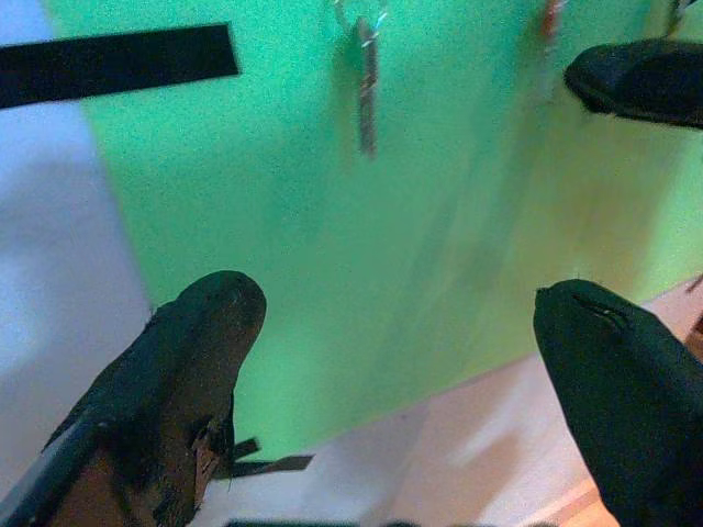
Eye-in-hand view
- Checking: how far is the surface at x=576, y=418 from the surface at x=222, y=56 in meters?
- 0.150 m
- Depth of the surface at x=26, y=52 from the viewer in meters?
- 0.129 m
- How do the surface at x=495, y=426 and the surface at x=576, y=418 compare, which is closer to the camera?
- the surface at x=576, y=418
